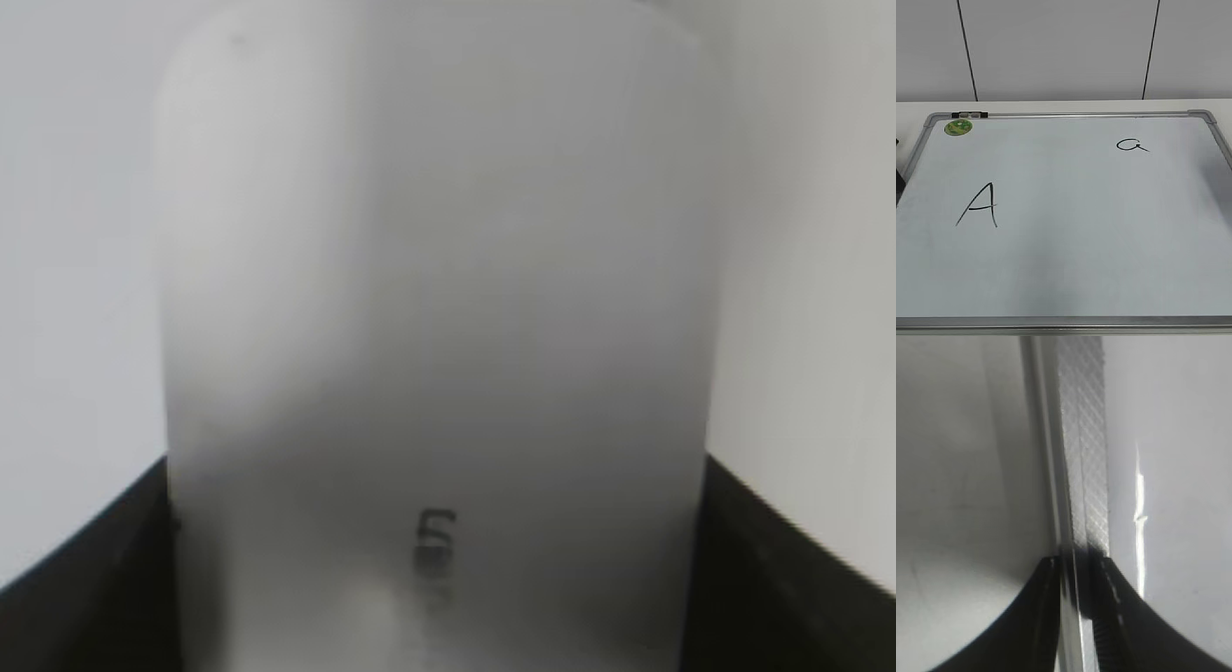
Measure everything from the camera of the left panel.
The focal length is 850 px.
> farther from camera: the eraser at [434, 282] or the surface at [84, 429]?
It's the surface at [84, 429].
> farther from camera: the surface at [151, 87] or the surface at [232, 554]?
It's the surface at [151, 87].
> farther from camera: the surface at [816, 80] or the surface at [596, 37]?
It's the surface at [816, 80].
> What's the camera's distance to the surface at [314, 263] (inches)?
4.0 inches or so.
